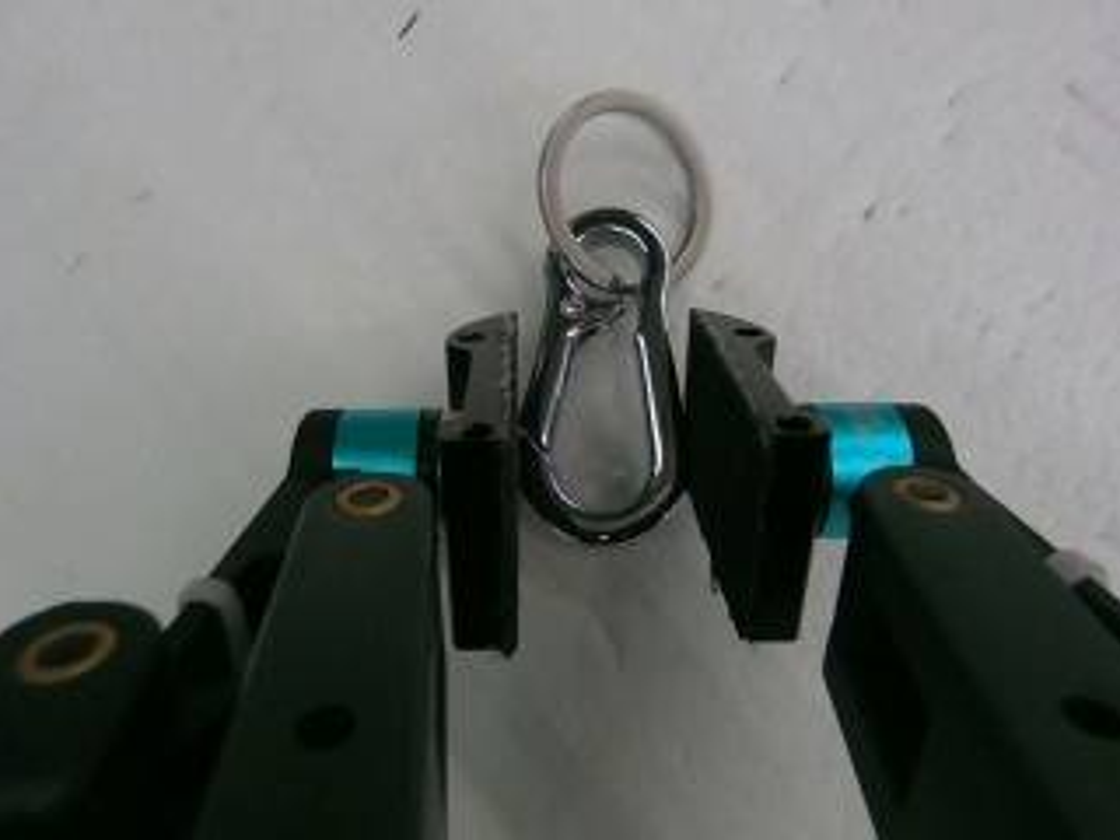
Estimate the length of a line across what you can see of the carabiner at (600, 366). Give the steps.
Physical span ≈ 4.6 cm
Opposite edges: (600, 211), (600, 540)
Apparent span = 540 − 211 = 329 px
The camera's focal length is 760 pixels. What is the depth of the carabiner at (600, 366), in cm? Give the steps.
Depth = focal length × physical span / apparent span = 760 × 4.6 / 329 = 10.6 cm
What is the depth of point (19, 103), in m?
0.130
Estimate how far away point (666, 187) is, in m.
0.123
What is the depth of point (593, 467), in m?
0.103
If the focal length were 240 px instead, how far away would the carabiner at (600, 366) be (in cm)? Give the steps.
Depth = focal length × physical span / apparent span = 240 × 4.6 / 329 = 3.4 cm
